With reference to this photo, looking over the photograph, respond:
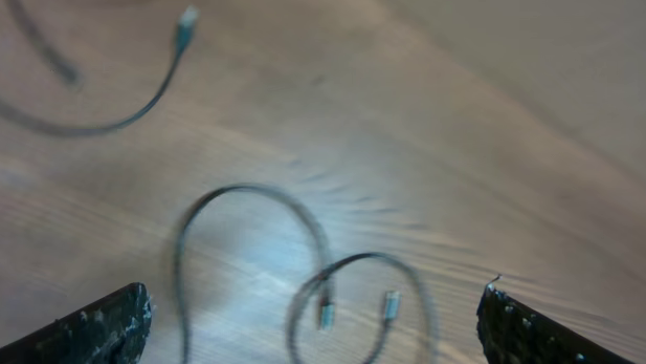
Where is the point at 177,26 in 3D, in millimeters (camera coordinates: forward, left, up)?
(348, 150, 160)

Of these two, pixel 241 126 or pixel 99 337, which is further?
pixel 241 126

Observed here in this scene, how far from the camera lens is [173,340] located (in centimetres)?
29.9

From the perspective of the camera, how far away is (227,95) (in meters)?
0.355

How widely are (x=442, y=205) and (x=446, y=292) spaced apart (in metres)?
0.106

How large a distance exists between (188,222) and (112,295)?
0.252m

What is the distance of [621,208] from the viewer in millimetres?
560

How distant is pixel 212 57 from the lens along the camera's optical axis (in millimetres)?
356

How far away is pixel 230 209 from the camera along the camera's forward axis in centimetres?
33.6

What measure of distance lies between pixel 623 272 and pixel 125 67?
74.1cm

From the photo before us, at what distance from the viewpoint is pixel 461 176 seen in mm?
450

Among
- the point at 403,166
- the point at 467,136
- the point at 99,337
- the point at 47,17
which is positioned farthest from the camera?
the point at 467,136

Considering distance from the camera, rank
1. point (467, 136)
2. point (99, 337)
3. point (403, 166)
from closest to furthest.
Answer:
point (99, 337)
point (403, 166)
point (467, 136)

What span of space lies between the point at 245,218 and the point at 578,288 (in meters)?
0.489

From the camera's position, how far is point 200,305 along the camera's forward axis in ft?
1.023

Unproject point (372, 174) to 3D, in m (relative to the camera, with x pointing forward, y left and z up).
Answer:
(0.401, -0.058, 0.009)

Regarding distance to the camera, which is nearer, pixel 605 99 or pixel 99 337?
pixel 99 337

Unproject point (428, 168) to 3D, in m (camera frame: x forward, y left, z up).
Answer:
(0.433, -0.134, 0.017)

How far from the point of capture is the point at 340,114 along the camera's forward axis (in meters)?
0.400

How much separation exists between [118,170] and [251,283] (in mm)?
162

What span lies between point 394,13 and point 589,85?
28.4 centimetres

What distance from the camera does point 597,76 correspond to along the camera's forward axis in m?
0.447

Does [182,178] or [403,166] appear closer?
[182,178]
